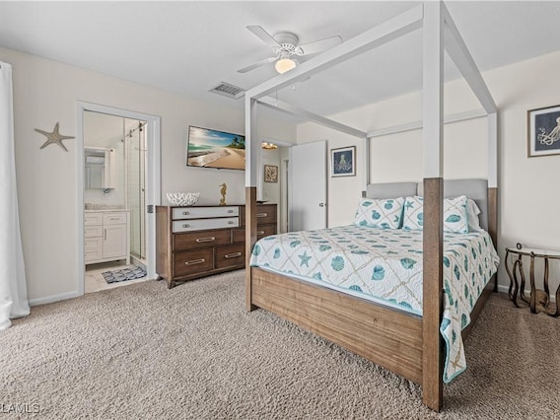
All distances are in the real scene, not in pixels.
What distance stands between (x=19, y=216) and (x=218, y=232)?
1958 millimetres

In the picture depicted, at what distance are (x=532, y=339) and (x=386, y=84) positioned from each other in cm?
290

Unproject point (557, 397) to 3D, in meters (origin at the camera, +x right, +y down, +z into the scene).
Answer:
(1.43, 0.97, 1.43)

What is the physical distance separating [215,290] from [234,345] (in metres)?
1.27

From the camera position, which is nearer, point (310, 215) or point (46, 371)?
point (46, 371)

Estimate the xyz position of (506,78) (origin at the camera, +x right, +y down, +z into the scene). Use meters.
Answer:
(2.40, -1.40, 2.96)

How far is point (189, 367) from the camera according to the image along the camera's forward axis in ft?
5.78

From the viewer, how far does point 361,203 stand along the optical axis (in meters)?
3.66

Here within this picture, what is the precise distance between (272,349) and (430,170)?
150 cm

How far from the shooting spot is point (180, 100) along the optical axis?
3914 millimetres

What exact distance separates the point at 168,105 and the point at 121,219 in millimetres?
2091

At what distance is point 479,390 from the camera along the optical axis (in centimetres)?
150

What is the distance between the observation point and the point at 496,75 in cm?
303

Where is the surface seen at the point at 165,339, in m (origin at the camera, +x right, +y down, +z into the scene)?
(-0.84, 0.95, 2.11)

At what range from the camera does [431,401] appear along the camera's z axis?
4.51ft

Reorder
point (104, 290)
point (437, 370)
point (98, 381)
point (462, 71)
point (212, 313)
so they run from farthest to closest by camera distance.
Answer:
point (104, 290)
point (212, 313)
point (462, 71)
point (98, 381)
point (437, 370)

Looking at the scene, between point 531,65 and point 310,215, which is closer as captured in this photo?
point 531,65

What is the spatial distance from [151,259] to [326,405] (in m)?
3.02

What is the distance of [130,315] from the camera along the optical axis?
101 inches

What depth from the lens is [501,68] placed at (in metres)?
3.00

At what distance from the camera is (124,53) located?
2.79 metres

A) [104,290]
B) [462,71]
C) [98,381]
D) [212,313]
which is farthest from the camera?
[104,290]

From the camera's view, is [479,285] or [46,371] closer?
[46,371]
